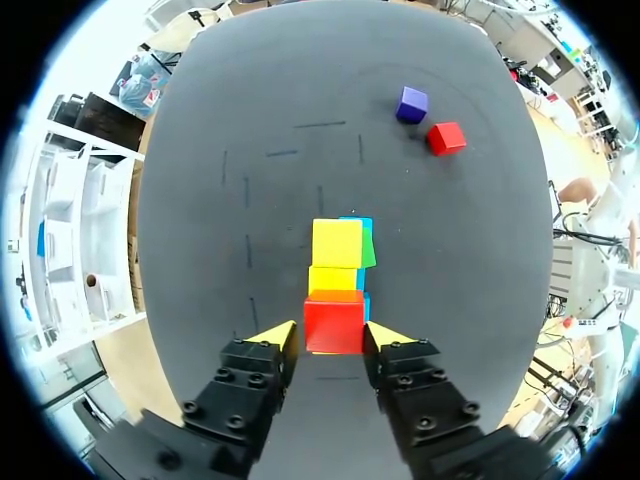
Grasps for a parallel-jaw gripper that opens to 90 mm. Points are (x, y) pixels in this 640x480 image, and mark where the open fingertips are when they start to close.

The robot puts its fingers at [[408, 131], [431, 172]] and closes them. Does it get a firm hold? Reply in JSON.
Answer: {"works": false, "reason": "misses"}

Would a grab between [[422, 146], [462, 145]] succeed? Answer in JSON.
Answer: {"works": true}

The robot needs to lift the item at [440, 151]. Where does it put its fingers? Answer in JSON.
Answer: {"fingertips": [[424, 127], [458, 159]]}

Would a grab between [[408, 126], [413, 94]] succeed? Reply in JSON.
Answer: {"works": true}

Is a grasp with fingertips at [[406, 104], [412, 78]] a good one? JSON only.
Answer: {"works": false, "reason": "finger_hits_object"}

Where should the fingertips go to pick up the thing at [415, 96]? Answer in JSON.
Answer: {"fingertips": [[389, 101], [429, 117]]}

